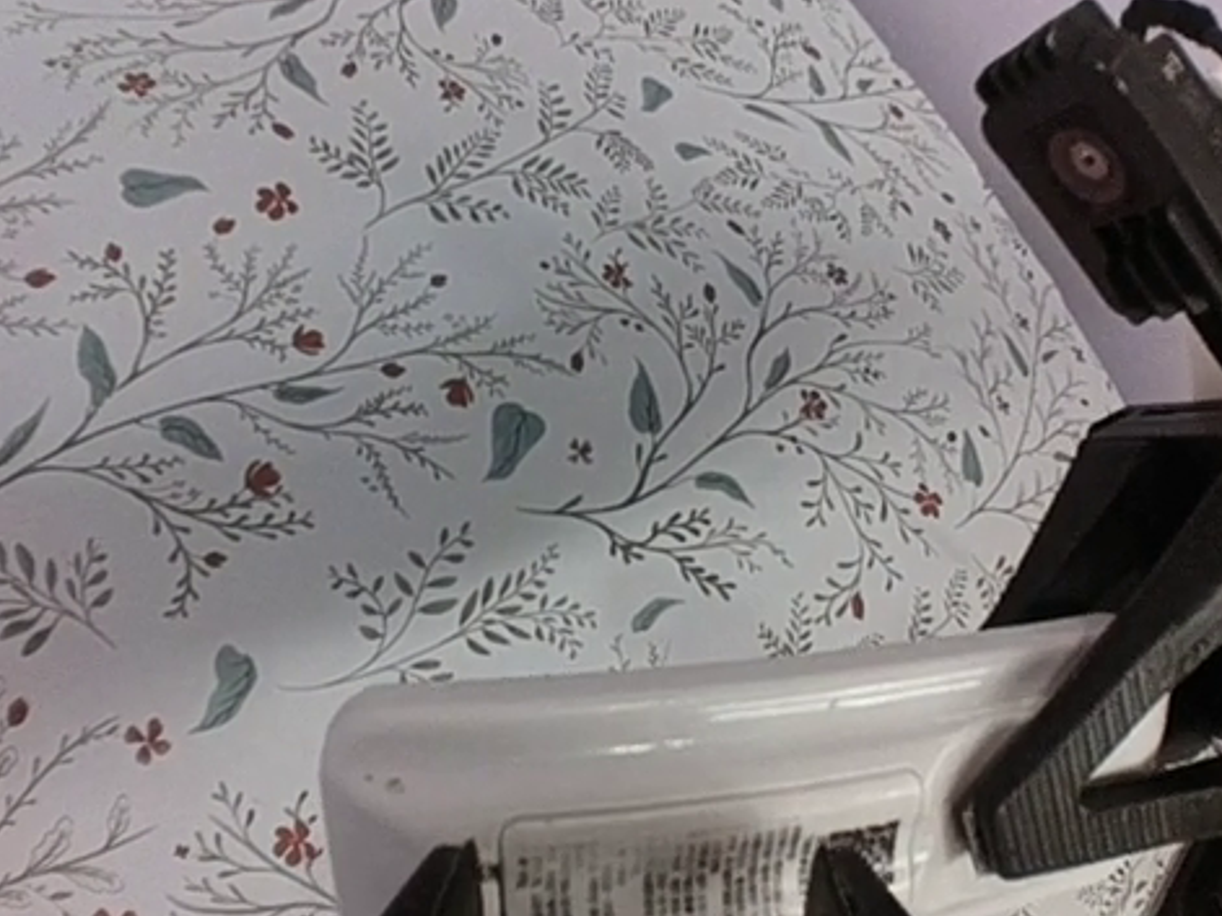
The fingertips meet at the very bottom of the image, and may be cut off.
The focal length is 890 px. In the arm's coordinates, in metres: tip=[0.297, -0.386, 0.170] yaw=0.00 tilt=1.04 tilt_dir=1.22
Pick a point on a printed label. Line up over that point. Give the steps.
Printed label: at (605, 891)
Going straight down, the gripper lands at: (619, 893)
Gap right in the image ~ -0.001 m
Gap up in the image ~ 0.001 m
Image right, in the arm's axes = (cos(yaw), sin(yaw)) = (cos(0.00), sin(0.00)) = (1.000, 0.000)
Image up, in the arm's axes = (-sin(yaw), cos(yaw)) = (0.000, 1.000)
Move = gap right * image right + gap up * image up = -0.001 * (1.000, 0.000) + 0.001 * (0.000, 1.000) = (-0.001, 0.001) m
Target = tip + move = (0.297, -0.386) + (-0.001, 0.001) = (0.296, -0.385) m
Distance to move = sqrt((-0.001)**2 + 0.001**2) = 0.001 m
Already lined up (within 0.02 m)? 0.001 < 0.02, so yes
